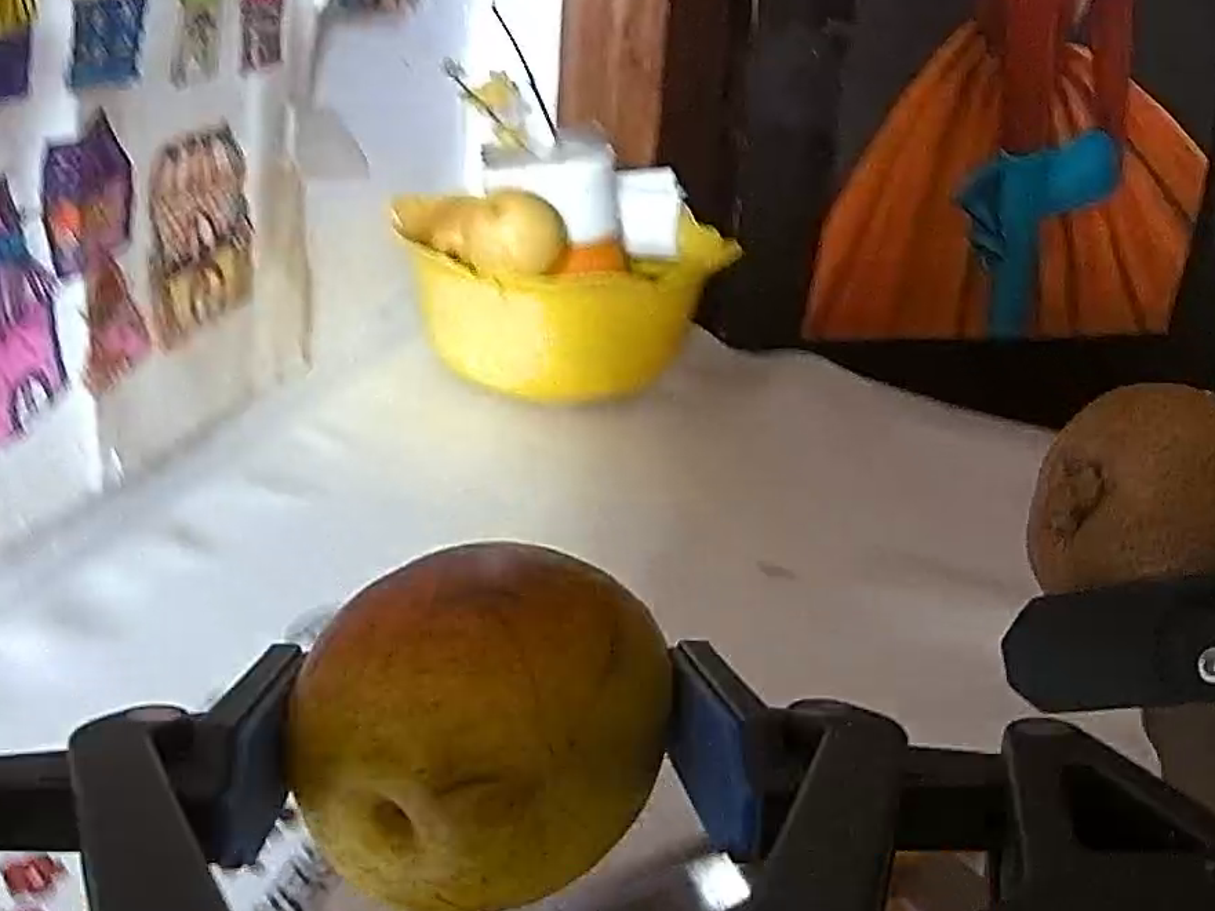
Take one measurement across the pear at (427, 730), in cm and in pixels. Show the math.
True size ≈ 4.8 cm
Edge pixels: (284, 730), (669, 730)
Size in the image = 669 − 284 = 385 px
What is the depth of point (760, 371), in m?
0.693
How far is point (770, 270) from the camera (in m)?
0.964
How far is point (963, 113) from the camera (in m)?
0.931
